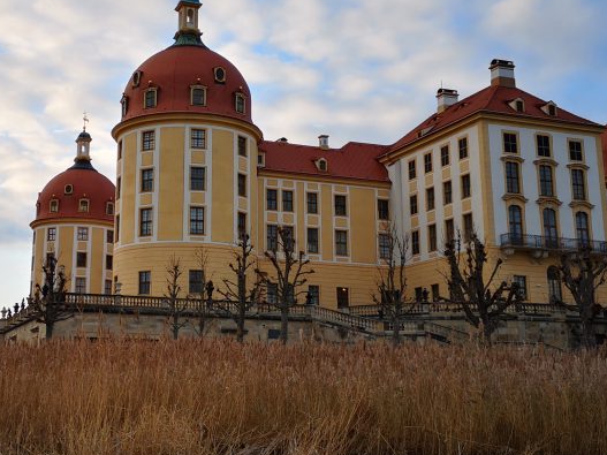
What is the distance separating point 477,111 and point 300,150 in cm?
1363

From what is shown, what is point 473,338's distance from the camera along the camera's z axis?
12582mm

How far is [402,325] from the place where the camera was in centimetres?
4155

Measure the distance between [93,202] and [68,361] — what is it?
195 feet

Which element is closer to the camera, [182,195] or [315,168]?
[182,195]

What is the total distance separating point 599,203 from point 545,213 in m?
4.19

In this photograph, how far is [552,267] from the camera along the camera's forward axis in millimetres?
48444

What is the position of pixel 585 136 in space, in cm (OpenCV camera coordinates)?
(1725, -574, 5199)

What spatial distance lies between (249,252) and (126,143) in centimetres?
1185

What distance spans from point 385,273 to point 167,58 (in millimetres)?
20310

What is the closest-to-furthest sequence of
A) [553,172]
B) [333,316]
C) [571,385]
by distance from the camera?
[571,385], [333,316], [553,172]

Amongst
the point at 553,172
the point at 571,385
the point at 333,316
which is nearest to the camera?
the point at 571,385

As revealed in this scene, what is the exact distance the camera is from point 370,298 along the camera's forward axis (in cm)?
5439

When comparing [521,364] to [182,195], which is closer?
[521,364]

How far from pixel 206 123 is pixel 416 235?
16.3 m

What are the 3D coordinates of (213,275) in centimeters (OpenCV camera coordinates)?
(-512, 272, 4510)

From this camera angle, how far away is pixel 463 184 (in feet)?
164

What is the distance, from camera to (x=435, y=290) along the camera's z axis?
50698 mm

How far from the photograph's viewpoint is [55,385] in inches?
305

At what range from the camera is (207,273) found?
148 ft

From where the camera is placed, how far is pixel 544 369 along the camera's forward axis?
9.89 m

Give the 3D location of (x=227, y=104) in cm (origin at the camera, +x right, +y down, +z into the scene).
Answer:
(-466, -754, 4824)

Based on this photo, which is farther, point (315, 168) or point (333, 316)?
point (315, 168)
